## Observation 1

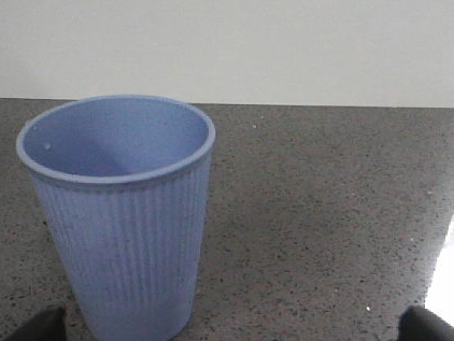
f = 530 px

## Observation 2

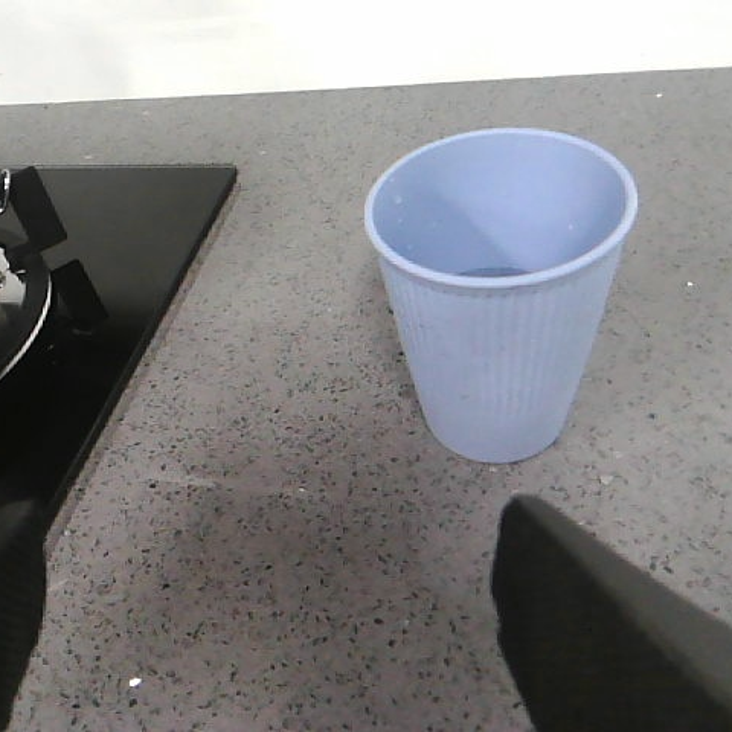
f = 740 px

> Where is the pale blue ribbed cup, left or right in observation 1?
left
